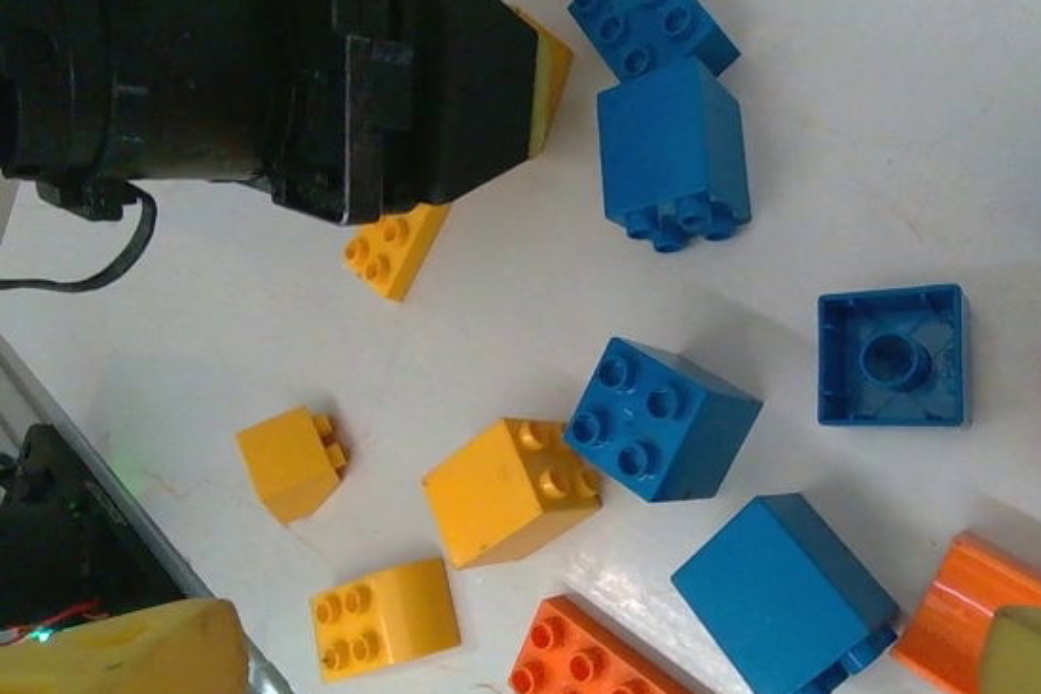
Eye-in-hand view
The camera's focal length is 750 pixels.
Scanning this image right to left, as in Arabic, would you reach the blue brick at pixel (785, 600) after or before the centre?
before
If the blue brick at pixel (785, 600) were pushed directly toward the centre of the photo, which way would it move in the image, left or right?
left
